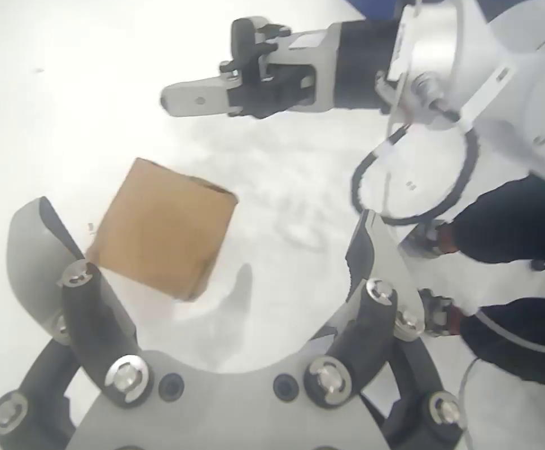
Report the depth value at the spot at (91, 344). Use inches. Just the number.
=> 2.5
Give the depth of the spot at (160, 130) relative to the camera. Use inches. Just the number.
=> 11.1
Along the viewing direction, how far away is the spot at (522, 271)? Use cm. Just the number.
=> 131.0
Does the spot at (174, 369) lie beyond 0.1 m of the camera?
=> No.
